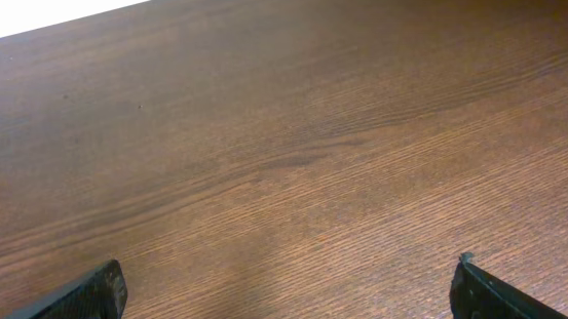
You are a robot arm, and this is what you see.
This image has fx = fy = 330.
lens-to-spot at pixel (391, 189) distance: 10.2 inches
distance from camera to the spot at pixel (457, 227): 9.2 inches
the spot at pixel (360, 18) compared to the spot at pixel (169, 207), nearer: The spot at pixel (169, 207)
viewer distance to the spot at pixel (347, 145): 11.5 inches
